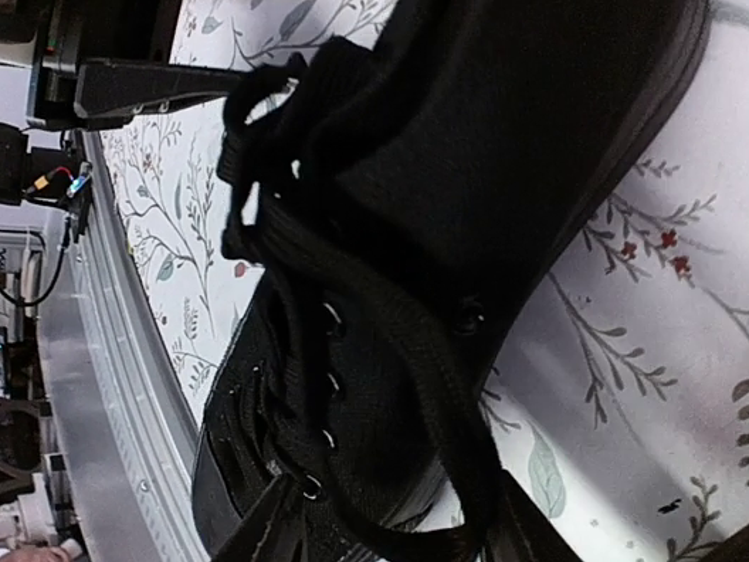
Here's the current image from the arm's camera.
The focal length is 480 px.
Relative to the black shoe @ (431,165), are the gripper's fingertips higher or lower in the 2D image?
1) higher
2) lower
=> 2
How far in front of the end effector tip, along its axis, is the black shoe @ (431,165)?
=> 1.4 cm
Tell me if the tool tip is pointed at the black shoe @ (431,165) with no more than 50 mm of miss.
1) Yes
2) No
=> 2
